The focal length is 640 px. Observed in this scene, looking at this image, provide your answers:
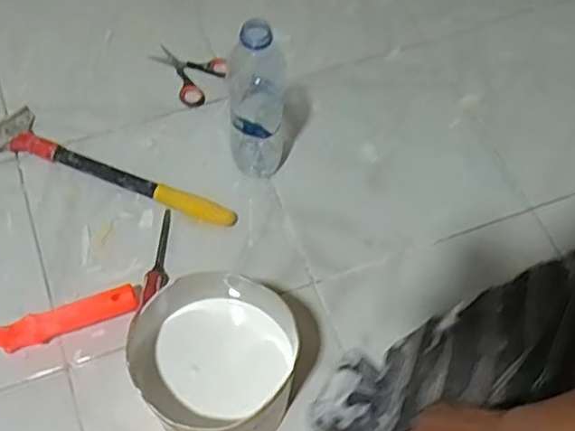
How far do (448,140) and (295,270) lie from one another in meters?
0.295

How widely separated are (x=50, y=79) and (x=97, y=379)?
0.460 meters

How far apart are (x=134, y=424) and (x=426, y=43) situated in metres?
0.664

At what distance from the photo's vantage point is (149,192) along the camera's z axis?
0.807 m

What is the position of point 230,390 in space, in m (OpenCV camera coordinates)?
(-0.055, 0.171, 0.609)

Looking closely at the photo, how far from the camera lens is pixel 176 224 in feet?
2.584

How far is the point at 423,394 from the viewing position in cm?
65.5

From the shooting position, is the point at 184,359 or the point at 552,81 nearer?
the point at 184,359

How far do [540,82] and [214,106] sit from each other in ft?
1.569

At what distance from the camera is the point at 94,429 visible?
0.675m

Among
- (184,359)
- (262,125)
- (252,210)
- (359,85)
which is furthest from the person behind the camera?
(359,85)

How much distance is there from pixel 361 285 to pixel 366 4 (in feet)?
1.627

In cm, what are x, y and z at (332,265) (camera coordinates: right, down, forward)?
(5.6, 6.3, 79.9)

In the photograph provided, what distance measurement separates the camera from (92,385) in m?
0.696

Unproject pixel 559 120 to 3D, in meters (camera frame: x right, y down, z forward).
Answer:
(0.387, -0.135, 0.929)

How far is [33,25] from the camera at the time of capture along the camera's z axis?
3.221 feet

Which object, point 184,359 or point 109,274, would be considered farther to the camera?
point 109,274

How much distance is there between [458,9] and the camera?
106.3cm

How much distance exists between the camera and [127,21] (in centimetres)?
98.1

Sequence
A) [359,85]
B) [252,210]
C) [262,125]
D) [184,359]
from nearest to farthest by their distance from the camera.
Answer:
1. [184,359]
2. [262,125]
3. [252,210]
4. [359,85]

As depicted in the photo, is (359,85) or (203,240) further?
(359,85)

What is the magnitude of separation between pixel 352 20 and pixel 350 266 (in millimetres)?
447

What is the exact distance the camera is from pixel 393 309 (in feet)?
2.579
